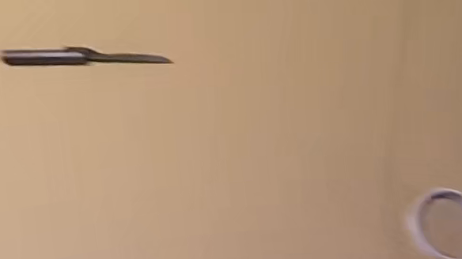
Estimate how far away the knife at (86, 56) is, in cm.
66.0
